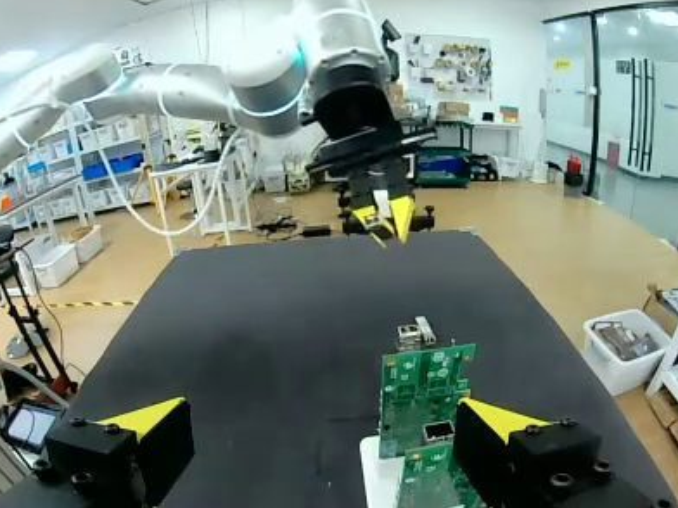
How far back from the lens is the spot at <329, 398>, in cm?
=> 37.9 cm.
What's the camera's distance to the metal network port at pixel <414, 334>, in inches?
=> 9.0 in.
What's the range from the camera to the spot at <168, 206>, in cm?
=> 360.0 cm.
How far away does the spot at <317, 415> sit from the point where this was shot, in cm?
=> 35.6 cm.
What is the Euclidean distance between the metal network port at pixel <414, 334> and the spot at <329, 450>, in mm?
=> 170 mm.
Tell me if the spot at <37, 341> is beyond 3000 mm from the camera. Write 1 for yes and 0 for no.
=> 0
